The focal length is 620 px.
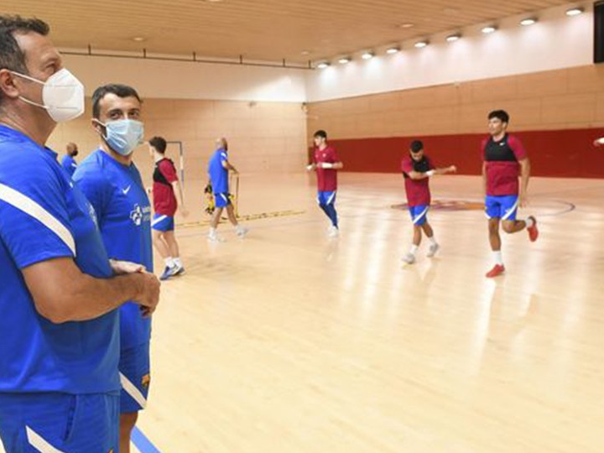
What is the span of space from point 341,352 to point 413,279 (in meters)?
2.81

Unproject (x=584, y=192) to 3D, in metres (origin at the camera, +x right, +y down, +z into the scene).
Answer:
(7.73, -0.93, 16.93)

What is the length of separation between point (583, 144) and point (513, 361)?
18510 mm

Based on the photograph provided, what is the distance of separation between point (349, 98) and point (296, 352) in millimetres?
26296

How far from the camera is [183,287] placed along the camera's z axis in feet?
25.3

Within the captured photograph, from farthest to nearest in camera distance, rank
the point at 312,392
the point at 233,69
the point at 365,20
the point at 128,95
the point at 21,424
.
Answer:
the point at 233,69 > the point at 365,20 > the point at 312,392 > the point at 128,95 > the point at 21,424

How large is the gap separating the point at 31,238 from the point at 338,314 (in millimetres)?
4869

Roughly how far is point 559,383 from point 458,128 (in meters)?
21.8

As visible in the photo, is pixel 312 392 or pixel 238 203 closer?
pixel 312 392

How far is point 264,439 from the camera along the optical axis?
3.51 meters

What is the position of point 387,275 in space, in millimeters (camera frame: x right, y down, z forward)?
(1079, 622, 7830)

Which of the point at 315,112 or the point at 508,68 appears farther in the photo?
the point at 315,112

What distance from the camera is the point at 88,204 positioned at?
5.64 ft

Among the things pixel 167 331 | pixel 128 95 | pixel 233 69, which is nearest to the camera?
pixel 128 95

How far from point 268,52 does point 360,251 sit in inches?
817

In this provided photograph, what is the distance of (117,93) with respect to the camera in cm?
316

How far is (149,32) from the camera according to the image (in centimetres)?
2263

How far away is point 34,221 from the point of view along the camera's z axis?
145cm

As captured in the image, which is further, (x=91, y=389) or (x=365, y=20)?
(x=365, y=20)

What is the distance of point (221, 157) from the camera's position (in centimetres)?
1106

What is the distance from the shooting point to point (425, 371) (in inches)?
177

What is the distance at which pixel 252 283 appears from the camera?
778cm

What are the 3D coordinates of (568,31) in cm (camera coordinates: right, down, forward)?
(887, -649, 2057)
